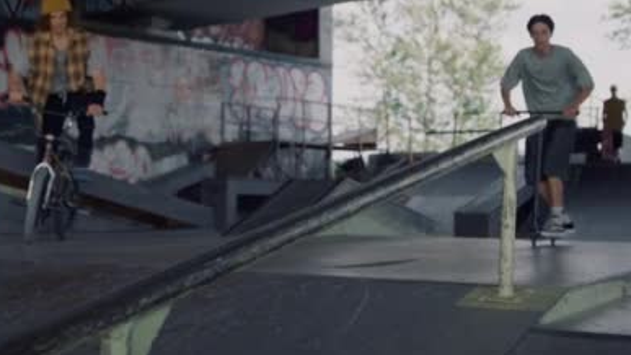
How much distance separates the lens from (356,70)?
40.1m

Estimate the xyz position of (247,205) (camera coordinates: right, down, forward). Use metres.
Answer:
(-1.33, 0.55, 18.30)

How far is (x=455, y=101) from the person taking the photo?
4000 cm

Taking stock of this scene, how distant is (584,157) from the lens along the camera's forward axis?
19541 mm

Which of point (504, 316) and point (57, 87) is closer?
point (504, 316)

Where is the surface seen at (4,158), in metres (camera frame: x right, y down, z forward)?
(-3.58, -0.22, 10.83)

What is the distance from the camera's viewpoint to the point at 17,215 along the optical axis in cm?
1108

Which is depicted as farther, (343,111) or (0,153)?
(343,111)

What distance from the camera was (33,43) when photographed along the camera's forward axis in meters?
8.12

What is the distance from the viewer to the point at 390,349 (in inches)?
143

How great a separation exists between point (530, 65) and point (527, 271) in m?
3.00

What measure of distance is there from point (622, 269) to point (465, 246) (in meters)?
2.51

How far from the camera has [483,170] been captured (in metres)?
20.0

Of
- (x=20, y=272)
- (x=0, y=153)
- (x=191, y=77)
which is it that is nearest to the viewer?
(x=20, y=272)

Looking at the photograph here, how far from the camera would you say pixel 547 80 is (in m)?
7.84

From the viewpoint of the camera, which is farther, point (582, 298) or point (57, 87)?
point (57, 87)

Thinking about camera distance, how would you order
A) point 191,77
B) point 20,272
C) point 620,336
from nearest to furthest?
point 620,336 < point 20,272 < point 191,77

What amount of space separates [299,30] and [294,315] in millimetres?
26044

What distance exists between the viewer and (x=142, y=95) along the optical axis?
79.3ft

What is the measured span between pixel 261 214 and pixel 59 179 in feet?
17.2

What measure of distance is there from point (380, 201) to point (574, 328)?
1063 millimetres

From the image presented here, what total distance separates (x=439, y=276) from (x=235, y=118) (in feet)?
72.8

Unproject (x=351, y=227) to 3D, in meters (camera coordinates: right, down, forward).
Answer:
(0.42, 0.58, 11.03)
